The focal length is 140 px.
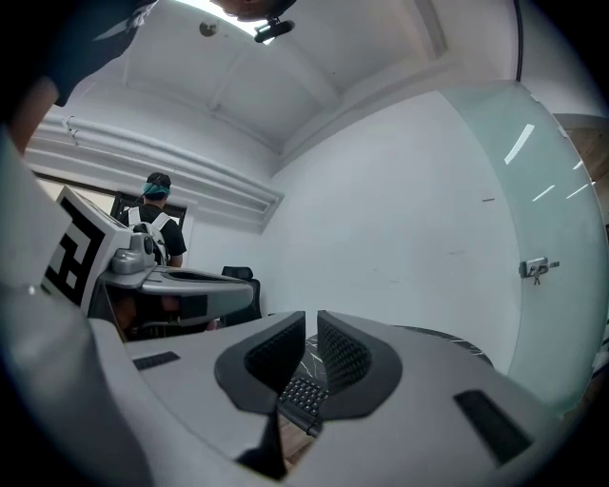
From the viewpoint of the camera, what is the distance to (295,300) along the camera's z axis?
136.5cm

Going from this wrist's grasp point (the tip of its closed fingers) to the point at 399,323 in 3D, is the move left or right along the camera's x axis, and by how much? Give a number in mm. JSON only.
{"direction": "right", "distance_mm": 580}

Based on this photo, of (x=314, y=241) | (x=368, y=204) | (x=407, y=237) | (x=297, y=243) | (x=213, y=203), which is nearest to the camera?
(x=407, y=237)

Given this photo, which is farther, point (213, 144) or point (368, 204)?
point (213, 144)

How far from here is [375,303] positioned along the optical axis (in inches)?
34.09

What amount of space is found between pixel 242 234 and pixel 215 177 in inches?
31.84

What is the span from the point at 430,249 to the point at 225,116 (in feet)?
10.146

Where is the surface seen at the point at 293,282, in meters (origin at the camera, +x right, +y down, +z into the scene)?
(-0.135, 0.413, 1.426)

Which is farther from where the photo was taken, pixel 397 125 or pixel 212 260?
pixel 212 260

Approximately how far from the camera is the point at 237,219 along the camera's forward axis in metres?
1.875

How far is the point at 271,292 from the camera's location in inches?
65.13

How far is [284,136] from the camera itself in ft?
7.278

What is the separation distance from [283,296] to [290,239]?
0.632m

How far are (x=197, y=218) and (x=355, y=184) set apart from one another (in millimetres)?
1806

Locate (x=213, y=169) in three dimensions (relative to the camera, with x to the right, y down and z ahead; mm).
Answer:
(-995, -766, 1288)

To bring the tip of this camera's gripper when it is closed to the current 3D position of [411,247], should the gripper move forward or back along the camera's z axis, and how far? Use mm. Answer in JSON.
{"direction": "forward", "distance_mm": 670}

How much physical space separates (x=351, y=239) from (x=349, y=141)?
990mm

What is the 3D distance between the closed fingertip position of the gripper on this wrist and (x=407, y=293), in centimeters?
92.7

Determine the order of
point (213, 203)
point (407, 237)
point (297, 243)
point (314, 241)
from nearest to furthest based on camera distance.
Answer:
point (407, 237)
point (314, 241)
point (297, 243)
point (213, 203)

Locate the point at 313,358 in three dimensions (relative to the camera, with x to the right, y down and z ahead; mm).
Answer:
(27, 473, 489)

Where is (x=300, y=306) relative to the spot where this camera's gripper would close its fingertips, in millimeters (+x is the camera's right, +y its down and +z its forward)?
(-57, 574, 1202)

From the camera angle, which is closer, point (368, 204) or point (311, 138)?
point (368, 204)

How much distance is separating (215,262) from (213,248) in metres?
0.177

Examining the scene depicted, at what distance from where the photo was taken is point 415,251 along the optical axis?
2.482 feet

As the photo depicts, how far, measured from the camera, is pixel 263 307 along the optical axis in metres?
1.737

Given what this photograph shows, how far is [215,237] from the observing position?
1628mm

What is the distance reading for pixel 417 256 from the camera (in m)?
0.745
